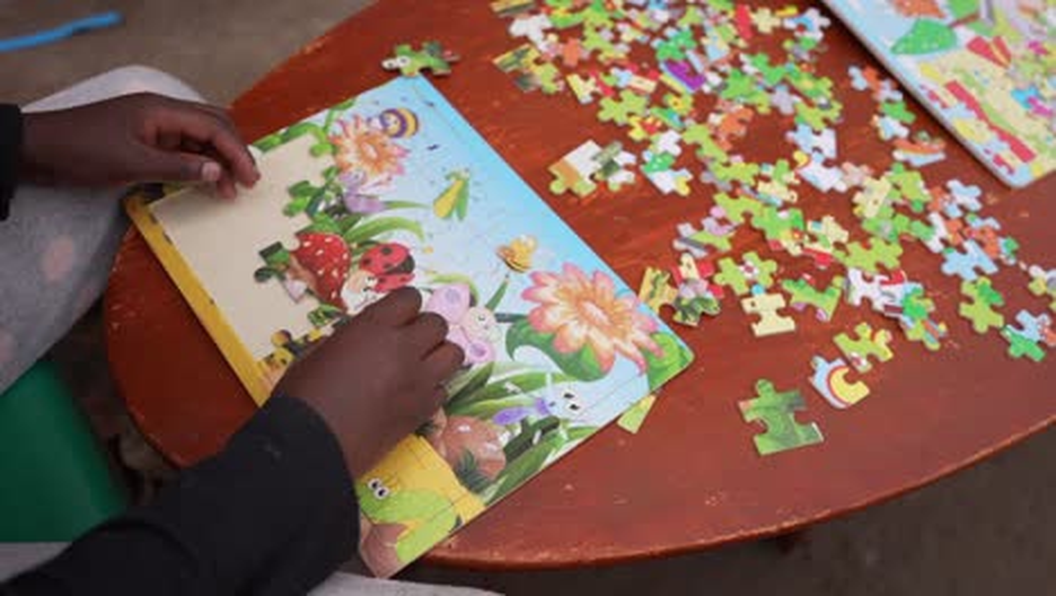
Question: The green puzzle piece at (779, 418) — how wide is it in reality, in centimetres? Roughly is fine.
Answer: about 3 cm

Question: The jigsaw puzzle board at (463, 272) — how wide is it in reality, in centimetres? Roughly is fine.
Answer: about 20 cm

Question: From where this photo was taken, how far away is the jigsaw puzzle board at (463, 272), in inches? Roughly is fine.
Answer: about 26 in

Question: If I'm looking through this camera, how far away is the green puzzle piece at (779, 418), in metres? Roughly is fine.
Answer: about 0.62 m

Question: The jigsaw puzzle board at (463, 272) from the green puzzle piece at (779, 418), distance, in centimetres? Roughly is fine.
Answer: about 16 cm

